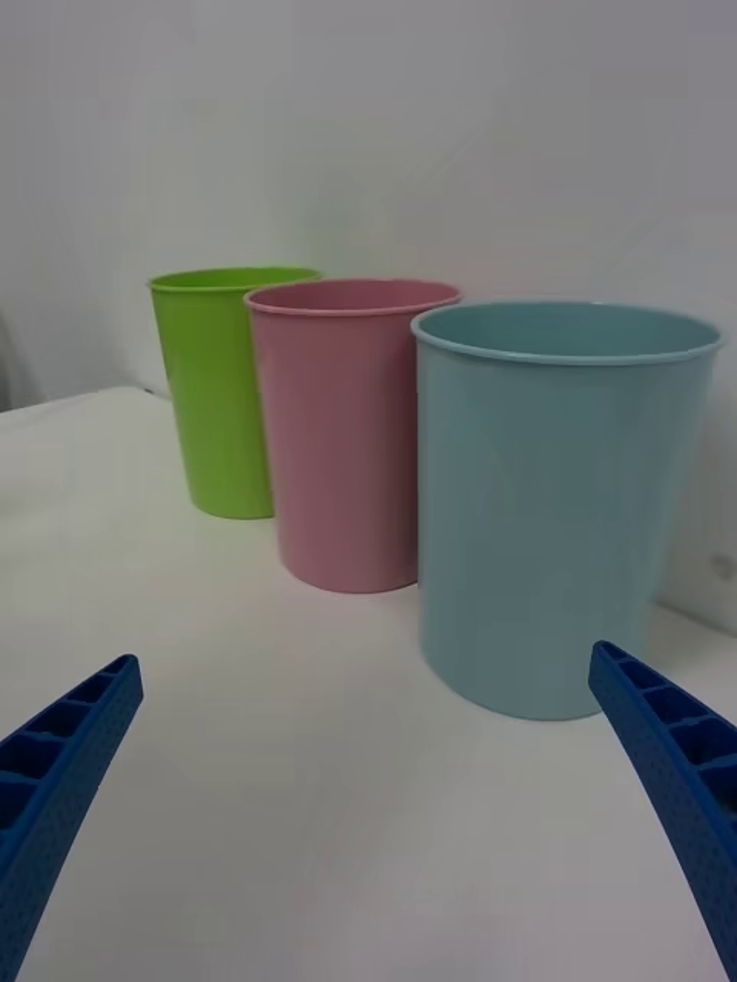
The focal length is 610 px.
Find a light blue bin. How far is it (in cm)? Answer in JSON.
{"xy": [551, 476], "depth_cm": 29.4}
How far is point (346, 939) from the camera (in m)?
0.257
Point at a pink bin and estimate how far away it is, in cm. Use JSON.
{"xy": [338, 384], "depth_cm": 41.0}
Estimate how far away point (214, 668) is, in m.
0.411
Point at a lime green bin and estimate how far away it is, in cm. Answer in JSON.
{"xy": [203, 329], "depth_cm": 51.1}
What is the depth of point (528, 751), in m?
0.343
